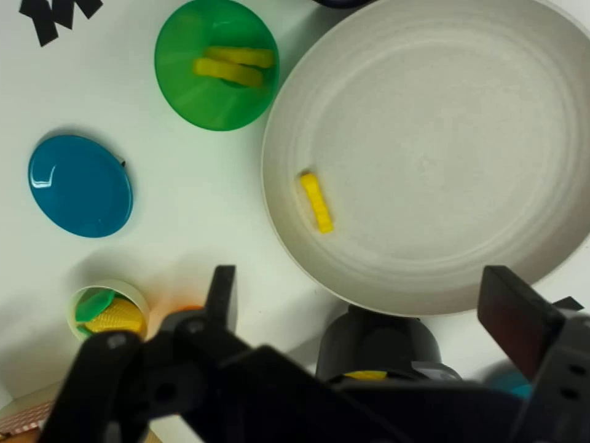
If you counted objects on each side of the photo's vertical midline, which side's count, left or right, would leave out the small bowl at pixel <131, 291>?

right

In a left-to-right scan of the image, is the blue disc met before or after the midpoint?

before

